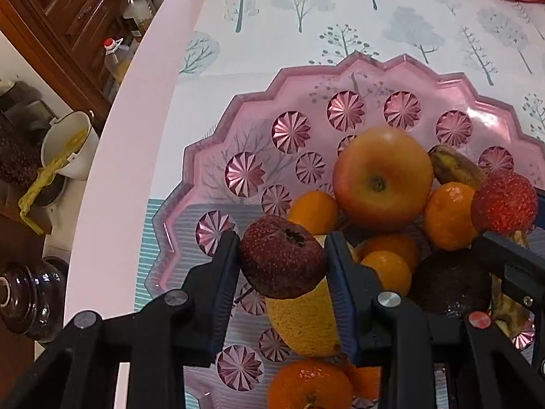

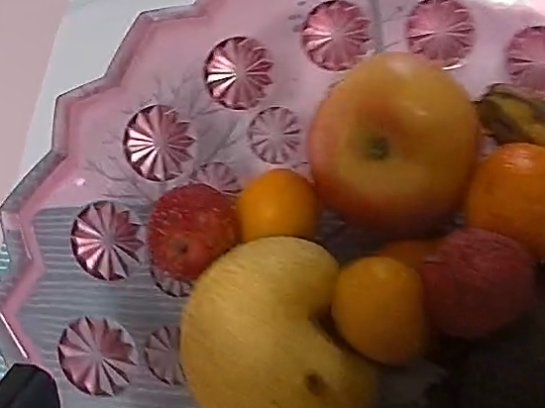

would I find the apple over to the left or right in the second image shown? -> Right.
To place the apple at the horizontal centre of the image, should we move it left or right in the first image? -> Left.
